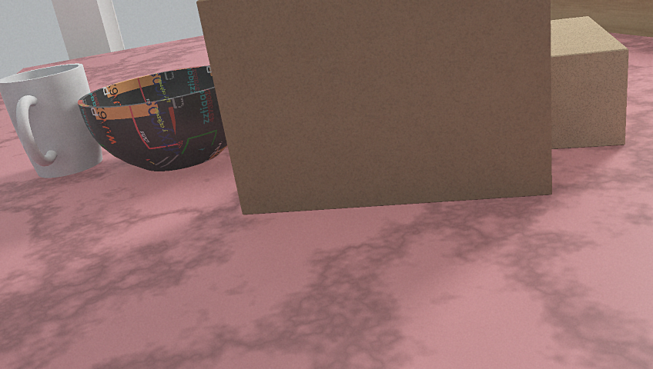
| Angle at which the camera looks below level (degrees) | 21° |
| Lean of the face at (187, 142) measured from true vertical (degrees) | 29° |
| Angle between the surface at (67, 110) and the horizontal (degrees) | 87° |
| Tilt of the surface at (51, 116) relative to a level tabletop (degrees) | 87° |
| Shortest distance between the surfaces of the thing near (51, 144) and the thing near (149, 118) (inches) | 0.3 inches |
